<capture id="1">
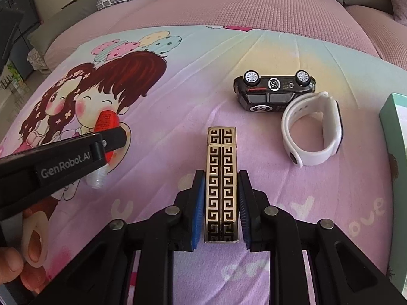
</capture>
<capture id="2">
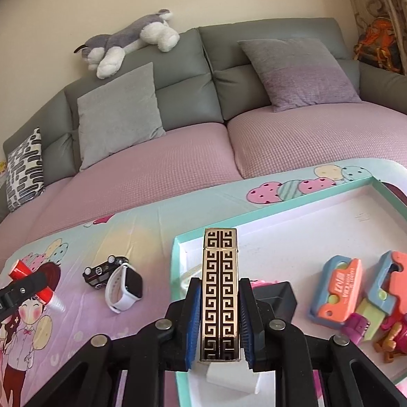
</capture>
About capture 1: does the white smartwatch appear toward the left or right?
right
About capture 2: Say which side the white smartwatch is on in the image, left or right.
left
